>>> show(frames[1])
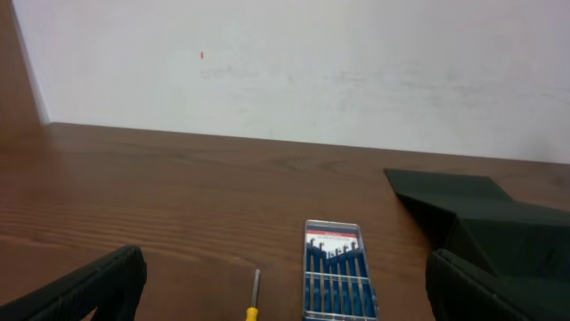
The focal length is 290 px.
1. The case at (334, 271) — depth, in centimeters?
The camera is 31.0 centimeters from the case at (334, 271).
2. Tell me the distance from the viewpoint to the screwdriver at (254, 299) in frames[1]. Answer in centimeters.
The depth is 28.5 centimeters.
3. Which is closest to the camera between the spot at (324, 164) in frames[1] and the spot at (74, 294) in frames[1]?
That would be the spot at (74, 294) in frames[1].
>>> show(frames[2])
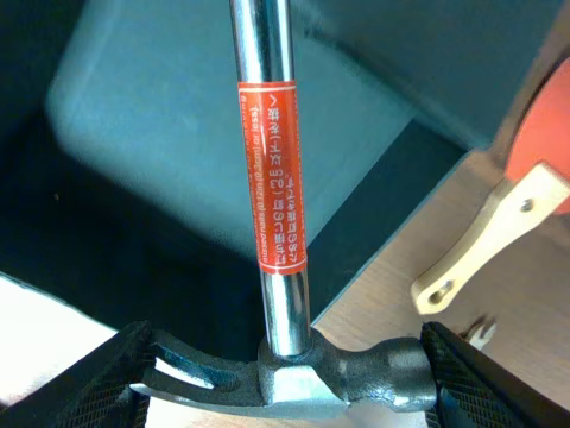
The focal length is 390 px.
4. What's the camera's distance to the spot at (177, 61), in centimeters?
I'd estimate 22.2 centimeters.
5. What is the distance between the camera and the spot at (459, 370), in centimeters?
Its depth is about 7.2 centimeters.
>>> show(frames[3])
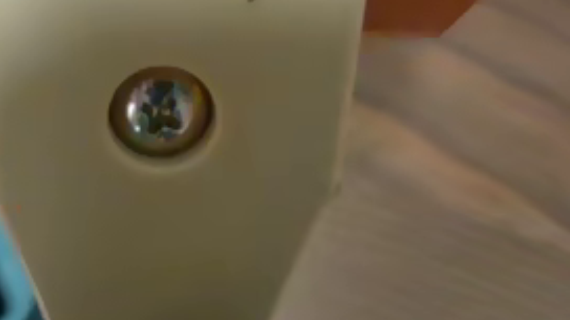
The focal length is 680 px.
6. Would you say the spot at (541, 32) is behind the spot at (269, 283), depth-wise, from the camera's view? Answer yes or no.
Yes
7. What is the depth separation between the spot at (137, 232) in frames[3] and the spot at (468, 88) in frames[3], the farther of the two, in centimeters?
Approximately 16.8 centimeters.
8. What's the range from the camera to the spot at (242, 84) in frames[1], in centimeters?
Close to 58.4 centimeters.
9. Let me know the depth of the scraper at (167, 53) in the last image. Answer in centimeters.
I'd estimate 5.6 centimeters.
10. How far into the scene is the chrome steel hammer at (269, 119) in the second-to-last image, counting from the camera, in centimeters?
About 6.4 centimeters.
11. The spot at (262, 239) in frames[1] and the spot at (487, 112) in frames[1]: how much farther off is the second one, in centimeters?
Approximately 20.5 centimeters.
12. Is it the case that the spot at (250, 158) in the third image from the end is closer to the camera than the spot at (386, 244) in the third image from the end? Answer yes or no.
No
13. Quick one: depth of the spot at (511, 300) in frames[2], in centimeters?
Looks like 30.4 centimeters.
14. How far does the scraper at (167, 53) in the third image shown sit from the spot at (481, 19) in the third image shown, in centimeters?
About 18.3 centimeters, straight-line.
